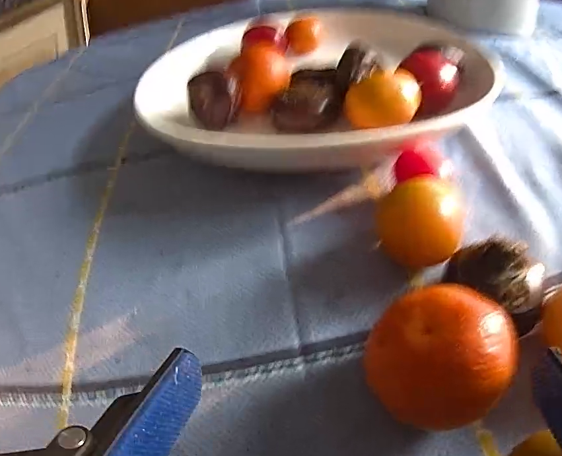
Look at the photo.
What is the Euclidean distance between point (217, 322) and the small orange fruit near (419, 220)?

0.091 m.

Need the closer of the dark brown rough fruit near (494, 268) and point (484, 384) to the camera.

Point (484, 384).

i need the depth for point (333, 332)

0.152 m.

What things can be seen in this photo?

There is a white dish of fruit, more orange, red and dark brown fruits on a blue cloth, and parts of a blue and black gripper.

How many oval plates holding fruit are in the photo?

There is one oval plate holding fruit.

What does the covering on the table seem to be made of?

It seems to be made of woven fabric.

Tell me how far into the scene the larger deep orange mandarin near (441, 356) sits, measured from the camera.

0.099 m.

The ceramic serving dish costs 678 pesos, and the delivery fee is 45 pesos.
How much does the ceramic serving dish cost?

The ceramic serving dish costs 678 pesos.

